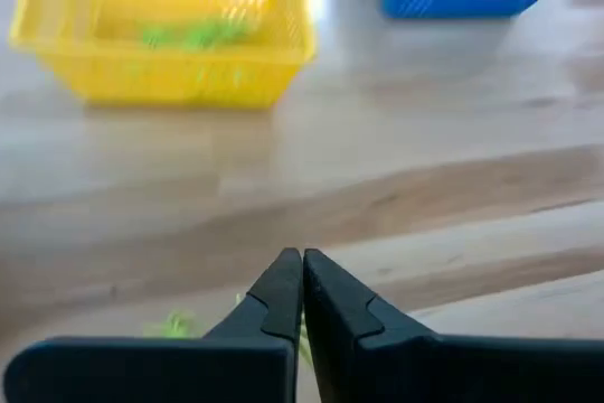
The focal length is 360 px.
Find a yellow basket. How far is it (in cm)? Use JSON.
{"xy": [81, 34], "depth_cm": 23.3}
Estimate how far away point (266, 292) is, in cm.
7.5
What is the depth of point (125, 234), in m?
0.205
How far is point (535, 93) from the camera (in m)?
0.282
